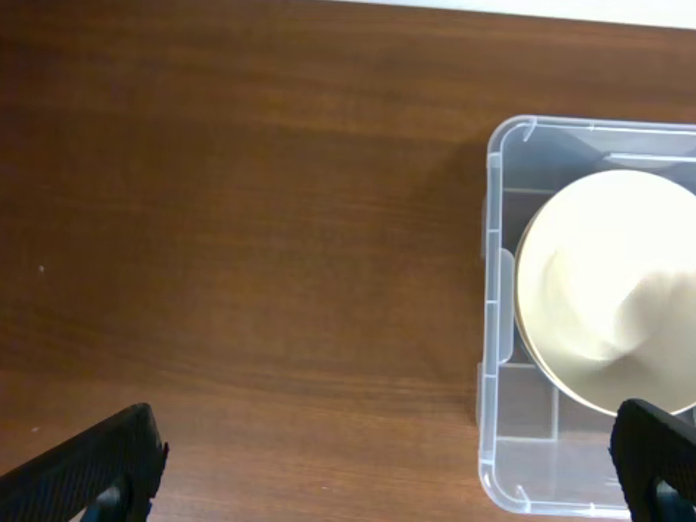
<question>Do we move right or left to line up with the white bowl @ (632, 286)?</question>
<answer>right</answer>
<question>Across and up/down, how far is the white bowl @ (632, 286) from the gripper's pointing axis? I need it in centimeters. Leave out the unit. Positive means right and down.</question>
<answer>22.2, 14.2</answer>
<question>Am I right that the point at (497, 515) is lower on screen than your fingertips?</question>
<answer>yes</answer>
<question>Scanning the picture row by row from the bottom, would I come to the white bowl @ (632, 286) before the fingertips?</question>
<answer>no</answer>
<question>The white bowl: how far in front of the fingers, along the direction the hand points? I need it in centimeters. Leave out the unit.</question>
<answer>31.2</answer>
